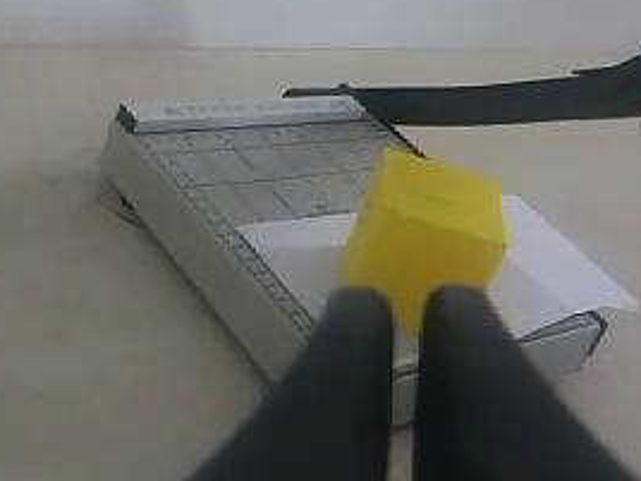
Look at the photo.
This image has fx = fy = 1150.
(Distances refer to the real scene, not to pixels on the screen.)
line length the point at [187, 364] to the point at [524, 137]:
0.409 m
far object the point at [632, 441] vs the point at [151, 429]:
The point at [632, 441]
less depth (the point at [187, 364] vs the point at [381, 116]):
The point at [187, 364]
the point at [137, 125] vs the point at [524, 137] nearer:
The point at [137, 125]
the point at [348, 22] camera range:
0.878 m
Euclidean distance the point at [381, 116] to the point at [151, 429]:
0.290 m
